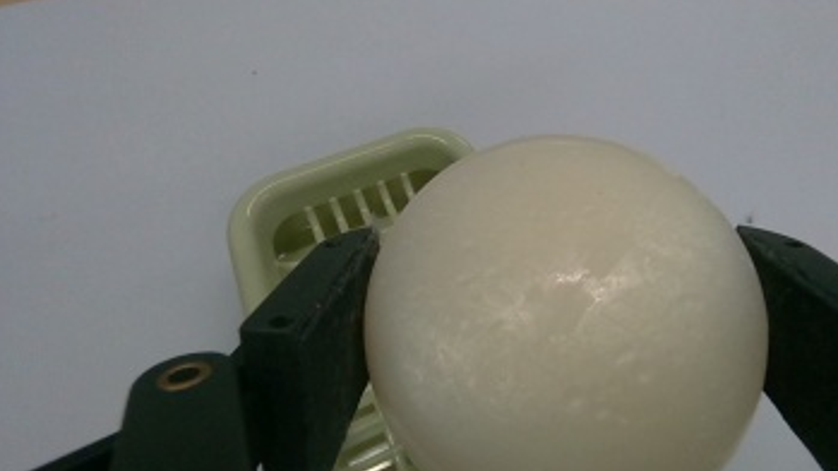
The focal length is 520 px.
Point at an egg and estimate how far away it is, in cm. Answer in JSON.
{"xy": [567, 323], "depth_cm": 7.1}
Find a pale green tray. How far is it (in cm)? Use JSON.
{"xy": [342, 193], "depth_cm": 18.0}
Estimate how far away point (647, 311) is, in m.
0.072
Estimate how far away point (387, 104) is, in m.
0.231
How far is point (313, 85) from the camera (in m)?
0.235
